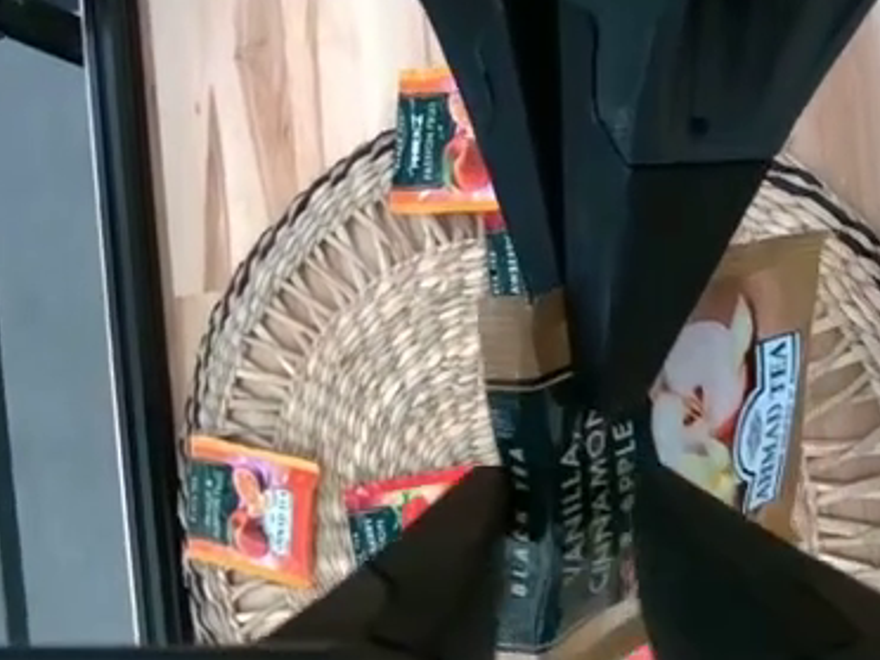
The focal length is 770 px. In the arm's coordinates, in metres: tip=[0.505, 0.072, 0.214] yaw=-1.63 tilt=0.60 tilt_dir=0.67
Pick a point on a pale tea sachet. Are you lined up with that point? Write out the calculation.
Pale tea sachet: at (687, 443)
Where the gripper would land if lowered straight down: (572, 503)
Error right in the picture ≈ 0.014 m
Error up in the picture ≈ 0.009 m
Picture right, in the arm's axes = (cos(yaw), sin(yaw)) = (cos(-1.63), sin(-1.63)) = (-0.059, -0.998)
Picture up, in the arm's axes = (-sin(yaw), cos(yaw)) = (0.998, -0.059)
Move = error right × picture right + error up × picture up = 0.014 × (-0.059, -0.998) + 0.009 × (0.998, -0.059) = (0.008, -0.015) m
Goal = tip + move = (0.505, 0.072) + (0.008, -0.015) = (0.513, 0.057) m
Distance to move = √(0.008² + (-0.015)²) = 0.017 m
Lined up (within 0.02 m)? 0.017 < 0.02, so yes
